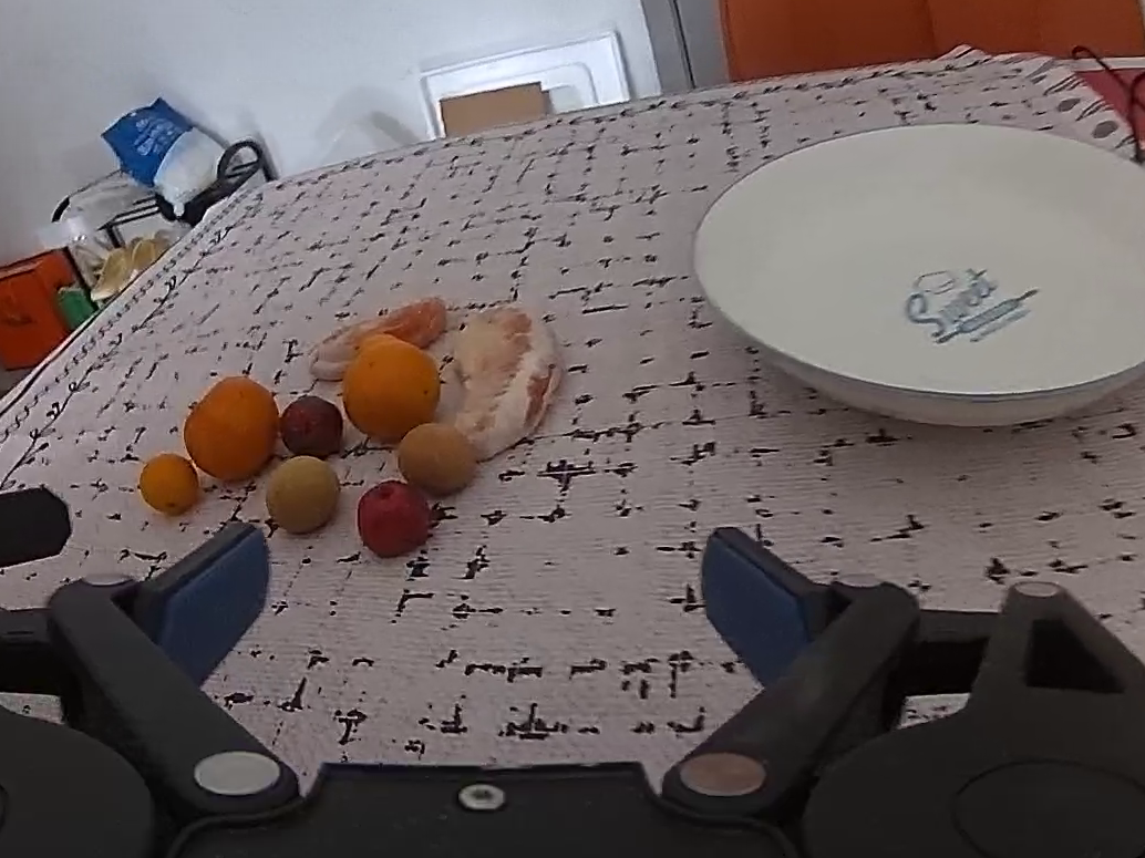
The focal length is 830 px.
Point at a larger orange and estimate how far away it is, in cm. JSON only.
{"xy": [234, 424], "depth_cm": 31.9}
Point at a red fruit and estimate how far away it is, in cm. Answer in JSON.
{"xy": [393, 514], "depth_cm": 26.5}
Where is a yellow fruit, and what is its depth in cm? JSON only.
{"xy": [166, 478], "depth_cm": 31.7}
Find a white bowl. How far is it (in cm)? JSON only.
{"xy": [922, 274], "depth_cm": 30.4}
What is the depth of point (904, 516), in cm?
21.6
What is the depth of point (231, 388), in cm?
32.8
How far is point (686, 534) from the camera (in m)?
0.239
